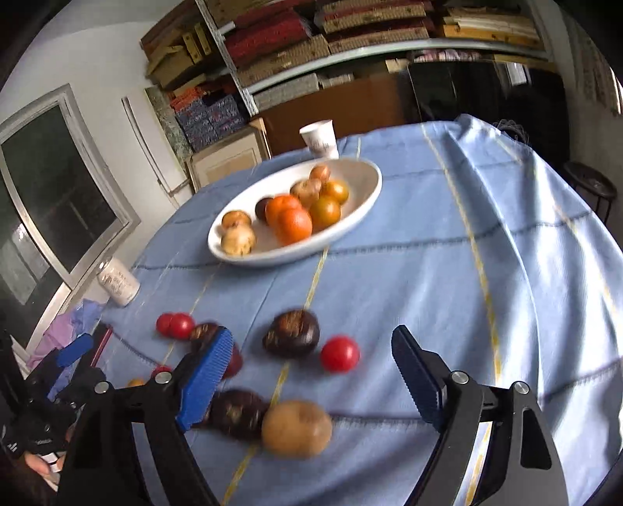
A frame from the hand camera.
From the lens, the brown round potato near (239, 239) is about 28 cm away.
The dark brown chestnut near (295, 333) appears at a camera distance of 17 cm.
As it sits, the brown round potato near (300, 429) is 3 cm tall.
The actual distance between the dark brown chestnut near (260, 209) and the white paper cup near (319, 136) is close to 23 cm.
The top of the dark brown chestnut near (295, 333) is 2 cm above the table.
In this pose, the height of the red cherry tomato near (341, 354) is 2 cm.
